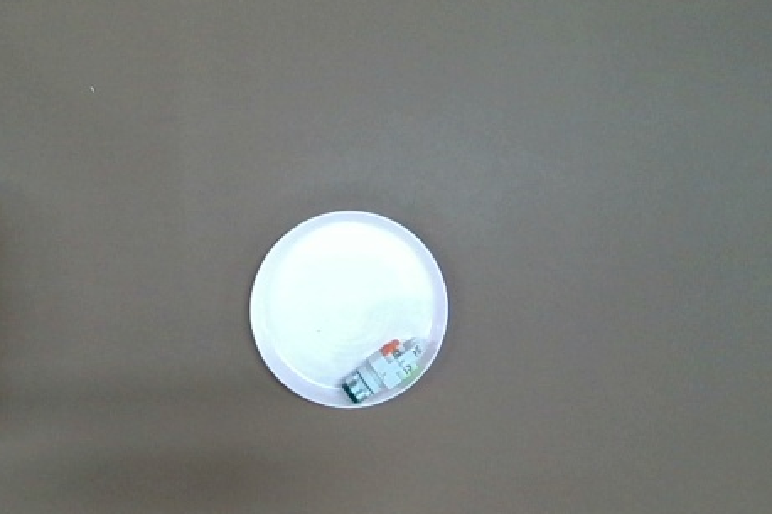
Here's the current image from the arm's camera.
[request] Width across the plate, please. Use a full sentence.
[reply] The true width of the plate is 18.5 centimeters.
[request] What's the z-distance of the plate from the camera? Use a full sentence.
[reply] The depth of the plate is 61.9 centimeters.
